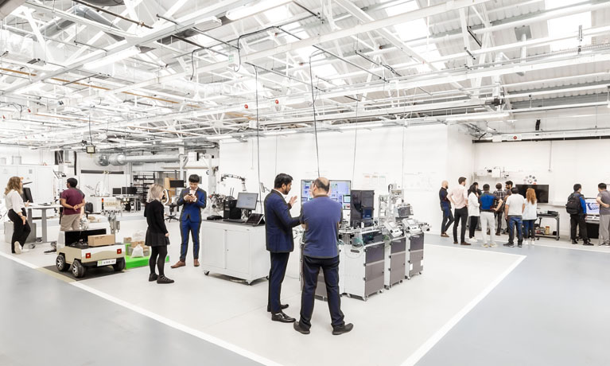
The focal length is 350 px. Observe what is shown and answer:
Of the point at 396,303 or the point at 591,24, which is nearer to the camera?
the point at 396,303

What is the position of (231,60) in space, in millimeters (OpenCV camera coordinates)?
(-972, -1622, 4664)

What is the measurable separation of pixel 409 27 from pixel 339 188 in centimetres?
291

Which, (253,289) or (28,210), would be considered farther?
(28,210)

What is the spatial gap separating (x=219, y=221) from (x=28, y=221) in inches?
172

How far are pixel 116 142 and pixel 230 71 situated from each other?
10527mm

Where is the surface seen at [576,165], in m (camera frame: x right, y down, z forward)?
(7.03, -0.44, 9.10)

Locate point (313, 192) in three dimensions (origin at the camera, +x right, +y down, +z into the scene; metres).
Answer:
(0.08, 0.08, 3.21)

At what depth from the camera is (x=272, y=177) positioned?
1263 cm

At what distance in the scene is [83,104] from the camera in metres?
9.05

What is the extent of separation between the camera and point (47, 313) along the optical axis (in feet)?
11.4

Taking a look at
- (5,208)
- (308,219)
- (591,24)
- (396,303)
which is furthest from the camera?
(5,208)

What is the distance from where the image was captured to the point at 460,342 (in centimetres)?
298

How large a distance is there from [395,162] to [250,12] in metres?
7.41

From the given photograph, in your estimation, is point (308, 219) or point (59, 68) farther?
point (59, 68)

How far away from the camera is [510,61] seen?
15.5 feet

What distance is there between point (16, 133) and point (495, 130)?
17.0m

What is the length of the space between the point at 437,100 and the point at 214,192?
853cm

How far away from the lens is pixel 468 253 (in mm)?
6660

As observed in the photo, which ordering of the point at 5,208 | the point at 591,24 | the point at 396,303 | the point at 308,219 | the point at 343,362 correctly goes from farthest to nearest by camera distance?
the point at 5,208 → the point at 591,24 → the point at 396,303 → the point at 308,219 → the point at 343,362

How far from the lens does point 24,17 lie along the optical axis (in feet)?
14.9

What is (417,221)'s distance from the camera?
5.16 metres

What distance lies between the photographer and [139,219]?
459 inches
